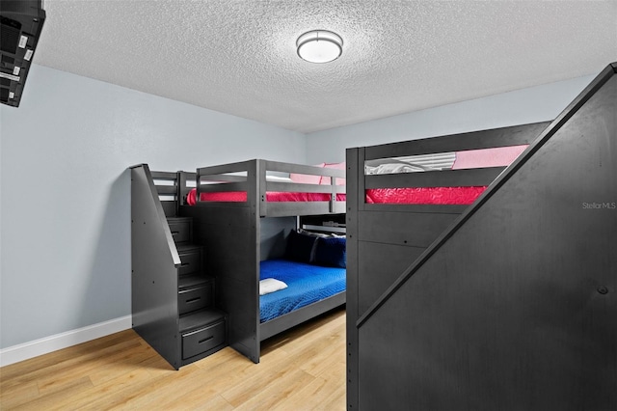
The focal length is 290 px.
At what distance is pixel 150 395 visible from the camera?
1.92m

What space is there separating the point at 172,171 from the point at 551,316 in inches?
134

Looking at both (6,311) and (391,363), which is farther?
(6,311)

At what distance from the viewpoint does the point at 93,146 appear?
2.75 meters

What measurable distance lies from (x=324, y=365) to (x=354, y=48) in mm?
2415

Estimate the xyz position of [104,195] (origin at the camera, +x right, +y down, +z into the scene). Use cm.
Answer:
(-196, -10, 283)

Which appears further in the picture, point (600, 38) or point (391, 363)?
point (600, 38)

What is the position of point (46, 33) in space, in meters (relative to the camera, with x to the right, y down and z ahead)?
(-1.77, -1.16, 1.99)

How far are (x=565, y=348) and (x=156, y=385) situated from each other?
2.29 meters

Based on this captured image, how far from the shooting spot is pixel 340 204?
10.7ft

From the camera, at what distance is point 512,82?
2.86 meters

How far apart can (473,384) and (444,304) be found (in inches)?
10.2

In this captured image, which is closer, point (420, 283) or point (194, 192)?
point (420, 283)

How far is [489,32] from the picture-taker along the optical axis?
1.99m

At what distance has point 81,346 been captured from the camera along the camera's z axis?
259 cm

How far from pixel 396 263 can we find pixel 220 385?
150 centimetres

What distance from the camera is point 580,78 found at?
8.96 feet

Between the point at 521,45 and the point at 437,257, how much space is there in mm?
2081

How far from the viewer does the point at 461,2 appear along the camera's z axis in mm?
1694

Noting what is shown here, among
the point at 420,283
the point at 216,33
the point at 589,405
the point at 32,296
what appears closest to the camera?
the point at 589,405

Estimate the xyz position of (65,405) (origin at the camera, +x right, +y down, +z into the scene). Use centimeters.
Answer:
(-152, 125, 184)

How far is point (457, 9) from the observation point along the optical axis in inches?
68.9

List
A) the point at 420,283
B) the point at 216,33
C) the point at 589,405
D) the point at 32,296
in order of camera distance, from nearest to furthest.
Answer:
the point at 589,405 < the point at 420,283 < the point at 216,33 < the point at 32,296
